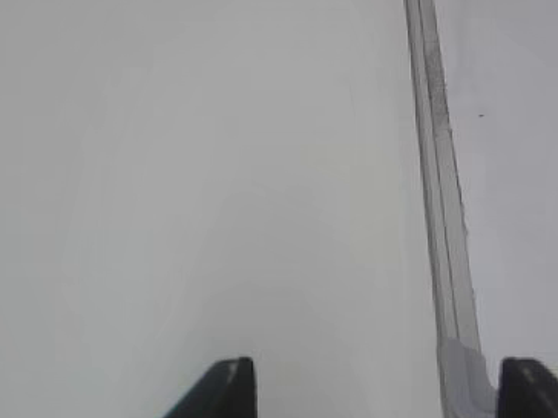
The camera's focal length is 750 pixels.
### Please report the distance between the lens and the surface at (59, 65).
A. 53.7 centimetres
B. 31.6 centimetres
A. 53.7 centimetres

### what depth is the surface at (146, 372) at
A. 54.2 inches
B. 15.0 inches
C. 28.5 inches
B. 15.0 inches

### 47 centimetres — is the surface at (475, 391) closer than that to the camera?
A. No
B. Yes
B. Yes

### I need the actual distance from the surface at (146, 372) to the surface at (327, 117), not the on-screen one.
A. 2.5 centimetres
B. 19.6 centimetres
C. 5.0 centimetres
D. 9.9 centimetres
B. 19.6 centimetres

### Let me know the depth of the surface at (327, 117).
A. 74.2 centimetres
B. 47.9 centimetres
B. 47.9 centimetres

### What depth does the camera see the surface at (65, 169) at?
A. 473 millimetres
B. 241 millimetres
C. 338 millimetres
A. 473 millimetres

